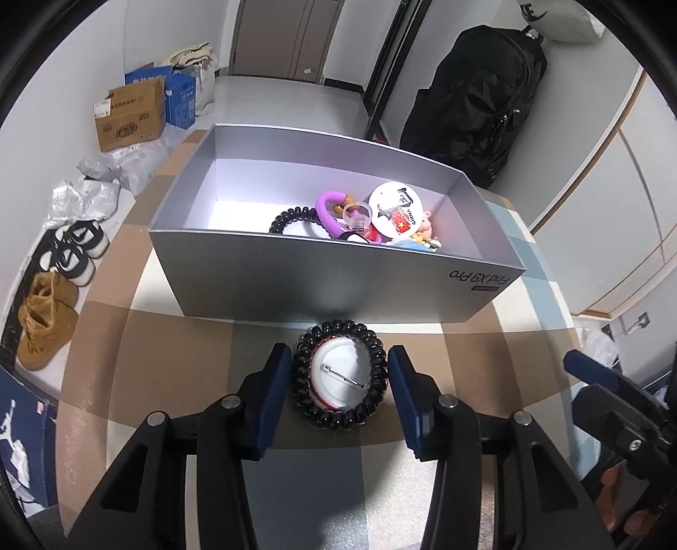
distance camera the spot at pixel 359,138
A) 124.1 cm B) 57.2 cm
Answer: A
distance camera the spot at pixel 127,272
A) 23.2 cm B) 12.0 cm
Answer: B
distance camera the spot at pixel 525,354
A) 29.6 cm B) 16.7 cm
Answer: B
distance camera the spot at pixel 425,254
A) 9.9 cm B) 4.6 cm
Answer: A
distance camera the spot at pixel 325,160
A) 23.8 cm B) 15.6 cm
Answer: B
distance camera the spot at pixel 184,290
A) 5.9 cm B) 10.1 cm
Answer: B
